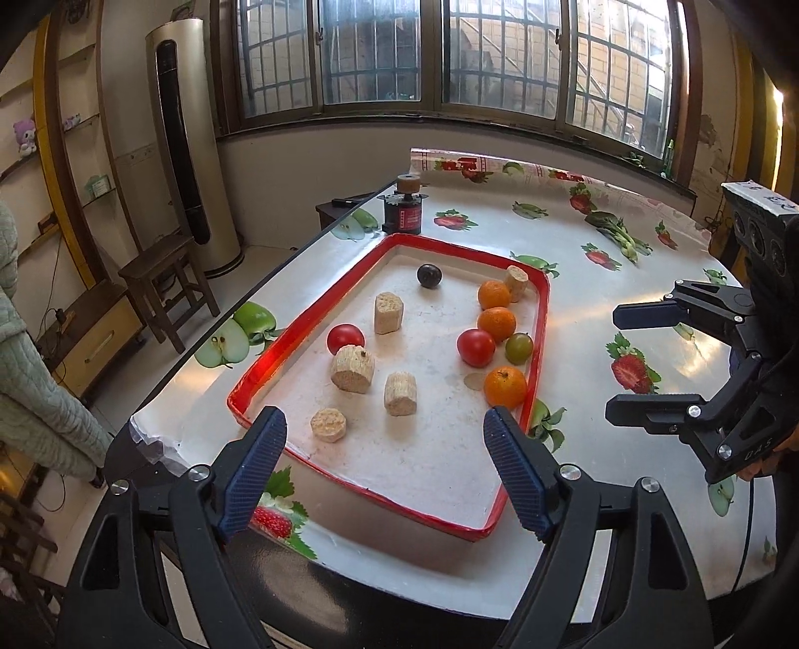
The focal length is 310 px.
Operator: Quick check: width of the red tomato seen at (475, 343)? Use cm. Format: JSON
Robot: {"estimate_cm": 3.3}
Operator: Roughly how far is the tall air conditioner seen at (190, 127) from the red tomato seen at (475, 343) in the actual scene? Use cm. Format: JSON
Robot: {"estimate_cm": 187.3}
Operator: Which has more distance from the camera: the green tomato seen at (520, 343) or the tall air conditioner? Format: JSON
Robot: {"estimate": "tall air conditioner"}
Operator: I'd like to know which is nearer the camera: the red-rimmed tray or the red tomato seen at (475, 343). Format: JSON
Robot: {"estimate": "red-rimmed tray"}
